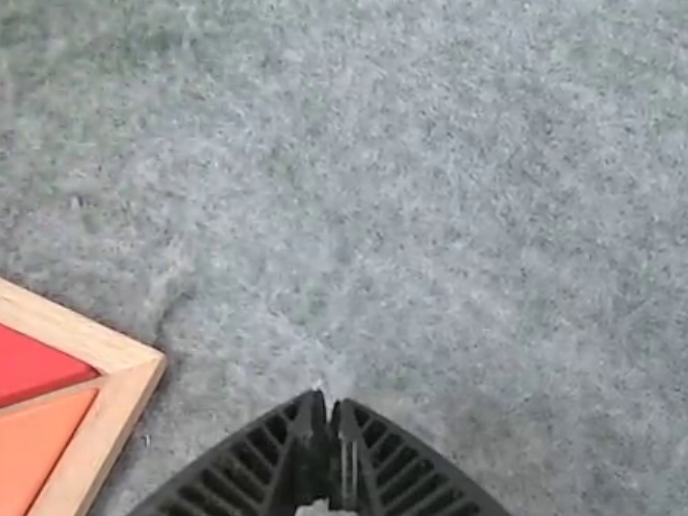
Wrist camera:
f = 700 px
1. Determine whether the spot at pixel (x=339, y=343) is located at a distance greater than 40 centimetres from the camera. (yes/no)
No.
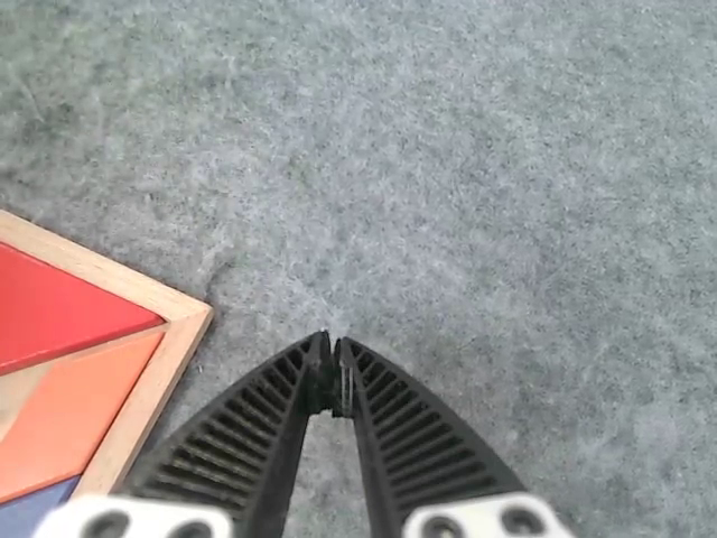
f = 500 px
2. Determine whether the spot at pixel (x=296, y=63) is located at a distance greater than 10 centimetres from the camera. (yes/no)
Yes.
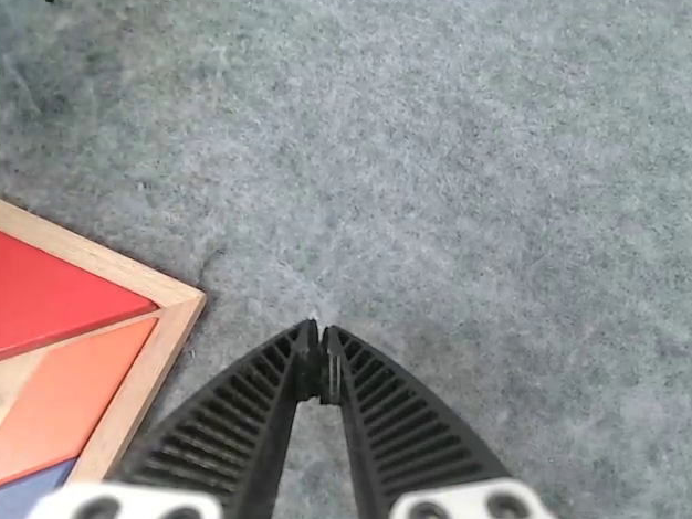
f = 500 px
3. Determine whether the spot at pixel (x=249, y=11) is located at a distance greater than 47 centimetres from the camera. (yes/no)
No.
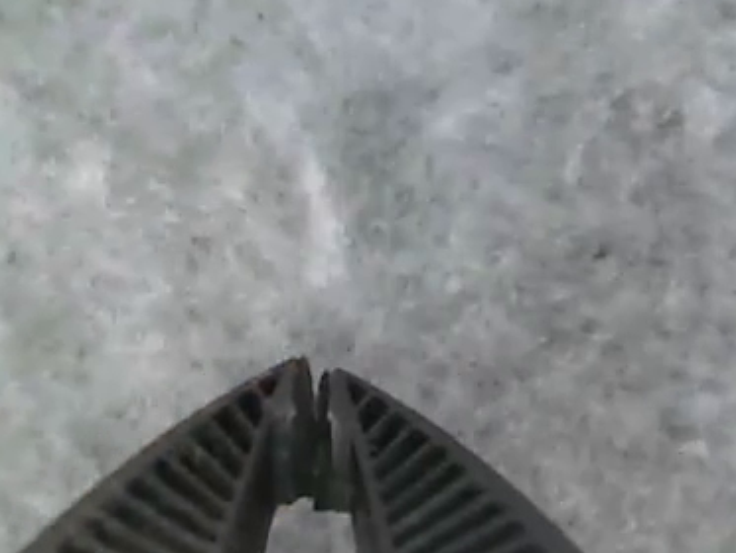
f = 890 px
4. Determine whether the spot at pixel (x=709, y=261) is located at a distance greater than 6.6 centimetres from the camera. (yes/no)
Yes.
